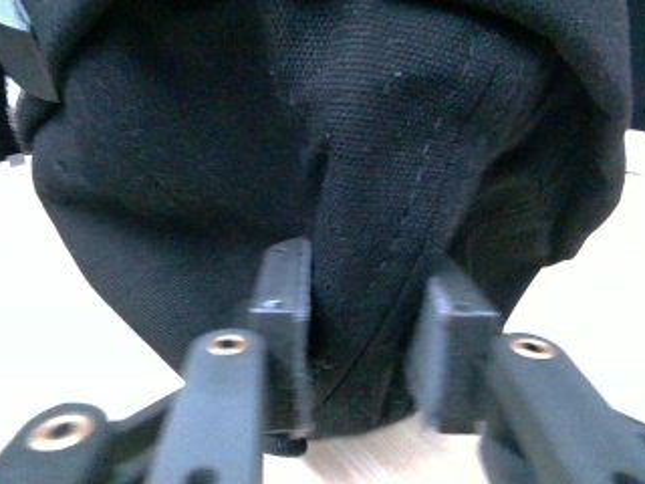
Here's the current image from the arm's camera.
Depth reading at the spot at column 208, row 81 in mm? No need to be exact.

111

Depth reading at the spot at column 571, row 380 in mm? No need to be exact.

64

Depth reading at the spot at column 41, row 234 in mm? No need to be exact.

385

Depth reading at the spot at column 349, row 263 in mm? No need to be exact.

87

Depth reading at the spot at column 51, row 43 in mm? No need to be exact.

99

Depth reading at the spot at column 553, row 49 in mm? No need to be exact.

78

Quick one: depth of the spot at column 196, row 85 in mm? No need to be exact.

112

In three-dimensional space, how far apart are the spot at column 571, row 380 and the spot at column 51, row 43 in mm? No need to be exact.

124

